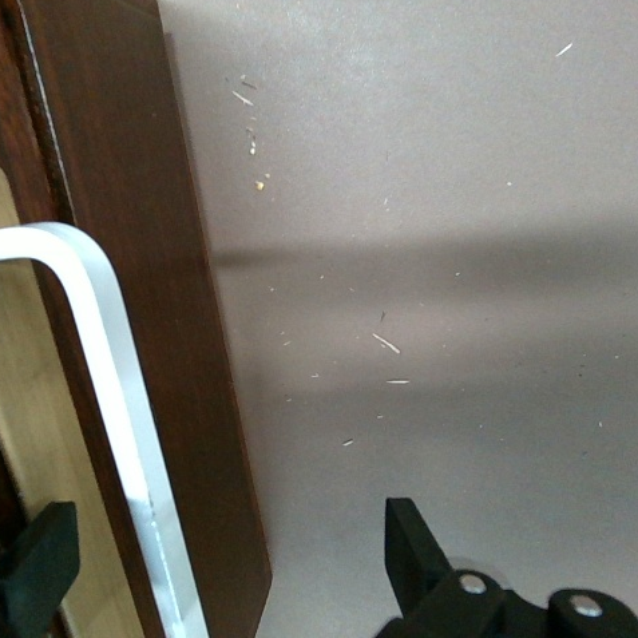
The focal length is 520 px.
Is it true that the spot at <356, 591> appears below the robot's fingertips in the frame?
yes

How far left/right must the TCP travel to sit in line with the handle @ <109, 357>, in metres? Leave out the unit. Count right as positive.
-0.028

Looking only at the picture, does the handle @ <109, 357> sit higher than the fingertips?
yes

